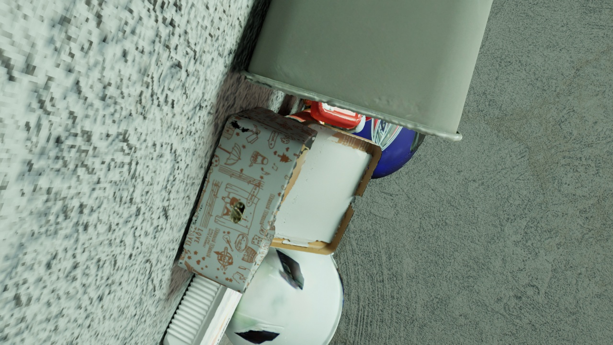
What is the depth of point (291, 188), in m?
0.47
